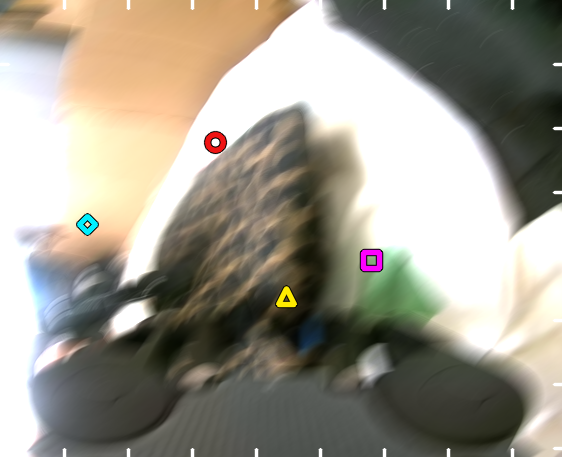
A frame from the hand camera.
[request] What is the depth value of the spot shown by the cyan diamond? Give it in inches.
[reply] 21.0
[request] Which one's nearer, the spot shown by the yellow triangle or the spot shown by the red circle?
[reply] spot shown by the yellow triangle
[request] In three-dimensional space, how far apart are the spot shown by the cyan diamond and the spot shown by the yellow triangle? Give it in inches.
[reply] 25.8
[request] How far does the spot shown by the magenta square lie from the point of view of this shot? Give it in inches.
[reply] 5.1
